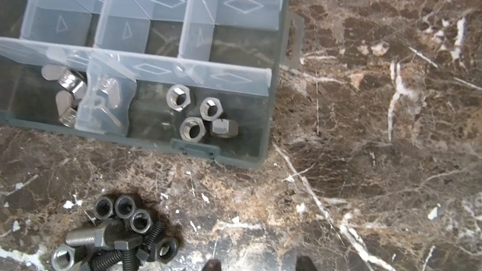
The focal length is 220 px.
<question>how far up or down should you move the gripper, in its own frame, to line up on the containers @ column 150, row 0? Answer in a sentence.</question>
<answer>Looking through the wrist camera, the vertical separation between the gripper's forward line and the containers @ column 150, row 0 is 4.3 in up.</answer>
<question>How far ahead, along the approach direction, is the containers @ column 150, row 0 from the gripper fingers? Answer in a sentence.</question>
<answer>Only counting the approach direction, the containers @ column 150, row 0 are forward of the fingertip plane by 7.1 in.</answer>
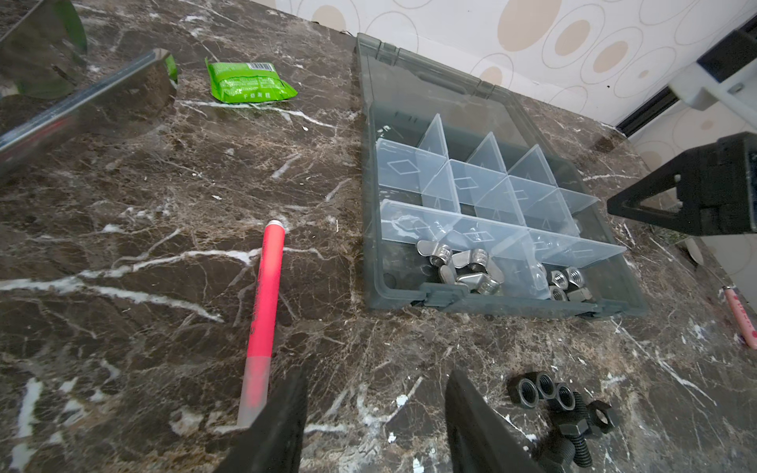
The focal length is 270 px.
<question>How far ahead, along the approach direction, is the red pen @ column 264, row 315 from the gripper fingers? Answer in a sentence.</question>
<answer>Only counting the approach direction, the red pen @ column 264, row 315 is forward of the fingertip plane by 3.2 in.</answer>
